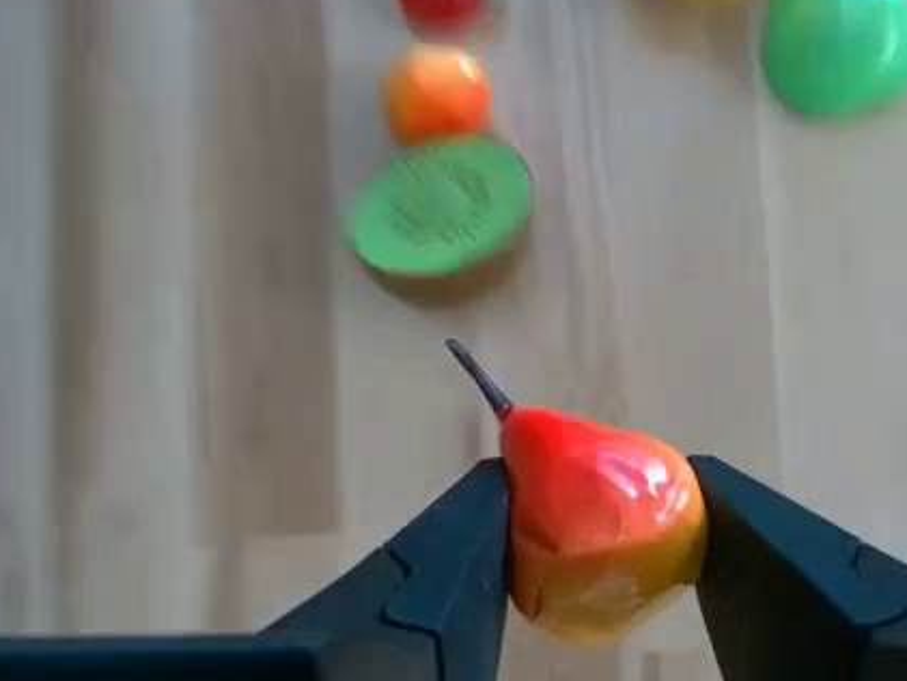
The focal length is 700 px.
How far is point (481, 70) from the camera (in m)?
0.221
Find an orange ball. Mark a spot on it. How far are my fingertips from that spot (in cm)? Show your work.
Where the fingertips would meet: pixel (608, 482), depth ≈ 10.9 cm
Orange ball: pixel (434, 85), depth ≈ 19.4 cm
Ahead = object depth - fingertip depth = 19.4 - 10.9 = 8.5 cm
Right of the fingertips ≈ -4.0 cm
Down from the fingertips ≈ -9.6 cm
Total distance = sqrt(ahead^2 + right^2 + down^2) = sqrt(8.5^2 + (-4.0)^2 + (-9.6)^2) = 13.4 cm
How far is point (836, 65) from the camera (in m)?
0.210
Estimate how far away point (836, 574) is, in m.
0.068
